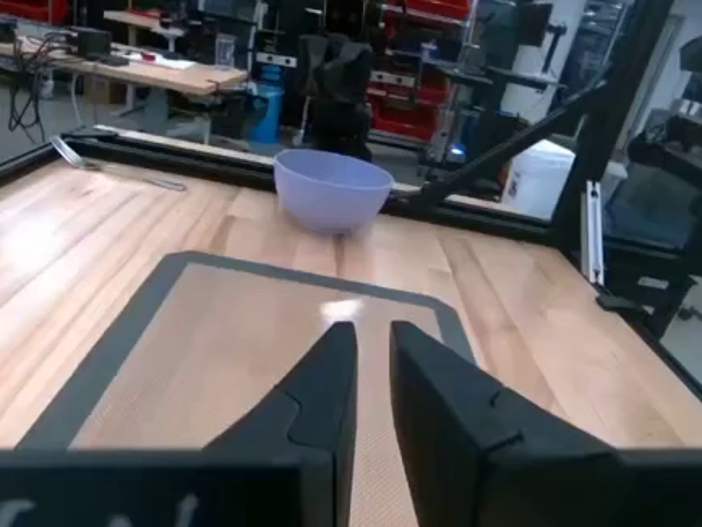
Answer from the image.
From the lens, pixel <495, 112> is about 346.1 centimetres away.
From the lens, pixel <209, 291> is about 47.0 centimetres away.
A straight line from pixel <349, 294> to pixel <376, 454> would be 20.7 centimetres long.
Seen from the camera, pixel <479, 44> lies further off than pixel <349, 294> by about 300.1 centimetres.
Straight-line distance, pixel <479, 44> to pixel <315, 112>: 322.6 centimetres.
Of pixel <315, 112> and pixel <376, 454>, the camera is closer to pixel <376, 454>.
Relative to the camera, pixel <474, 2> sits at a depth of 345.3 centimetres.
